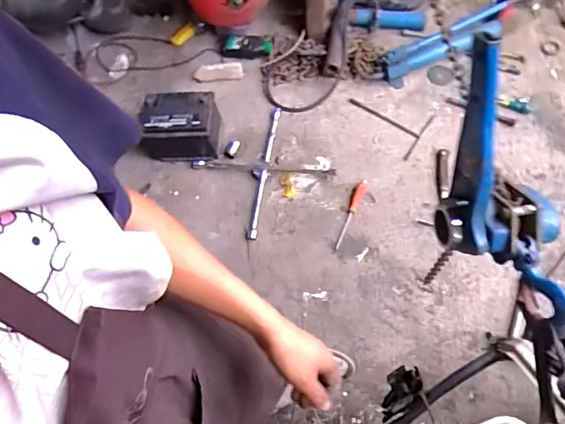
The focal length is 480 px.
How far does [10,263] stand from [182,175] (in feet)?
5.151

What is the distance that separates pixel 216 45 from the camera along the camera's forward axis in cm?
199.7

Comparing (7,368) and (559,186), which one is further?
(559,186)

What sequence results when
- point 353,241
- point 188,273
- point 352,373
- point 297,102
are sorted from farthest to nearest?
point 297,102 > point 353,241 > point 352,373 > point 188,273

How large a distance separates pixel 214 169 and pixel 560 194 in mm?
1255

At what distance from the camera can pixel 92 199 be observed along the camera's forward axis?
0.975ft

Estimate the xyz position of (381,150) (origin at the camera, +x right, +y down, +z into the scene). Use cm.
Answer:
(37.4, -23.3, 180.5)

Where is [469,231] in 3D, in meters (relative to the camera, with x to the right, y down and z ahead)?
(0.261, 0.028, 0.664)

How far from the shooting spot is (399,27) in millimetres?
2110

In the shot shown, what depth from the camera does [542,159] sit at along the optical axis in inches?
68.99

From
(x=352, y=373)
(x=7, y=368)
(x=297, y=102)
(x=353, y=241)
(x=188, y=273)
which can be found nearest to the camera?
(x=7, y=368)

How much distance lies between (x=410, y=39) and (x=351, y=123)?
0.529 meters

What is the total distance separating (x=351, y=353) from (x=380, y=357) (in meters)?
0.090

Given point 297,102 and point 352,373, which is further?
point 297,102

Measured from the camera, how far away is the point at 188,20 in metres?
2.086

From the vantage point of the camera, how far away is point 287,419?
1.406 metres

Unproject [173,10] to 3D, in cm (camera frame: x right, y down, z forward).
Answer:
(-48.0, -89.1, 211.1)

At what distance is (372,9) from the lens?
208.5cm

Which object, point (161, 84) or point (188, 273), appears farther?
point (161, 84)

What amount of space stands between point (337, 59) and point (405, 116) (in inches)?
15.01

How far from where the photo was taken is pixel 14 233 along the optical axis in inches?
8.93

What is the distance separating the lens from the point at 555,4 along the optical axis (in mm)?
2169

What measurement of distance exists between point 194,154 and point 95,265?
57.66 inches
